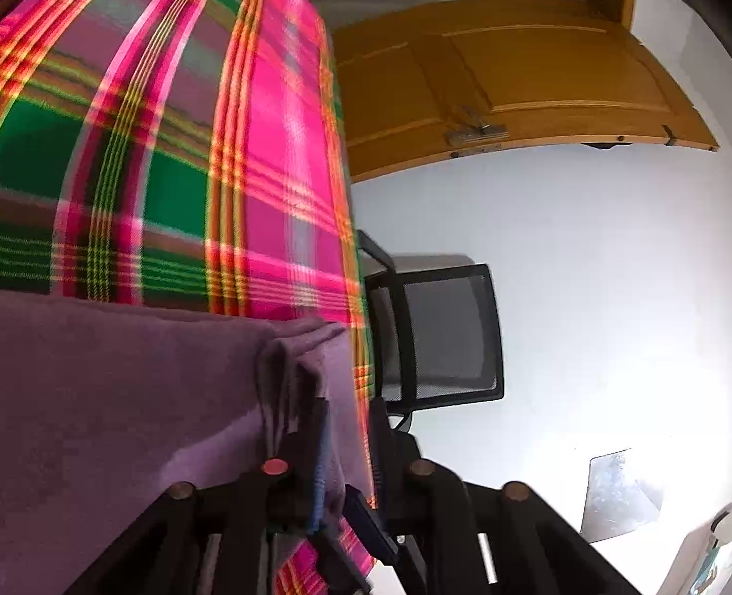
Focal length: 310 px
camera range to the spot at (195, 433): 92 millimeters
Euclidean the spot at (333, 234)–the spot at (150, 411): 208 millimeters
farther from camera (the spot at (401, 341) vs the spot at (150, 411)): the spot at (401, 341)
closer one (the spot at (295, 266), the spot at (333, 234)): the spot at (295, 266)
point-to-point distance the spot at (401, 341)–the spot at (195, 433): 906 millimeters
